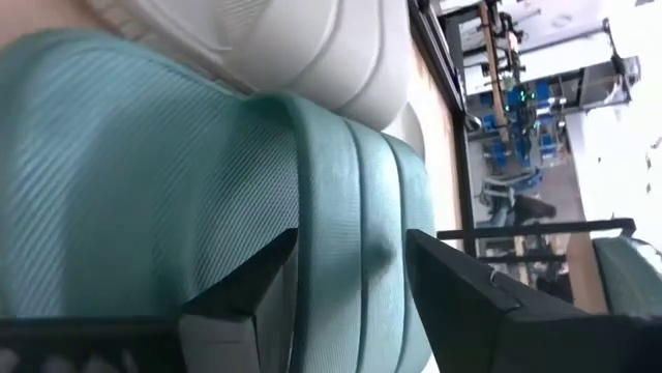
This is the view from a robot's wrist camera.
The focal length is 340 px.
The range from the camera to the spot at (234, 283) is 70 mm.
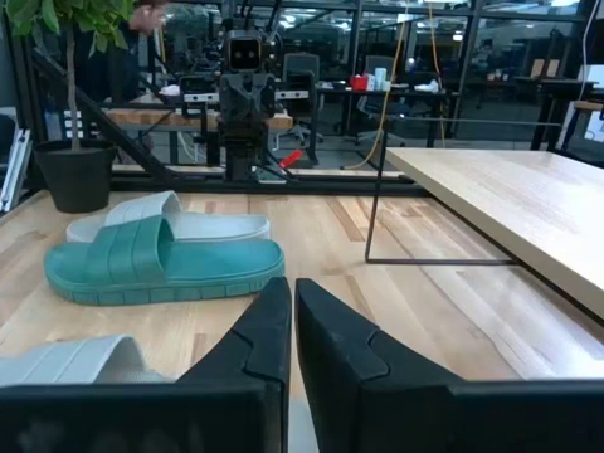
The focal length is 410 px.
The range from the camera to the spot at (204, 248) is 473 mm.
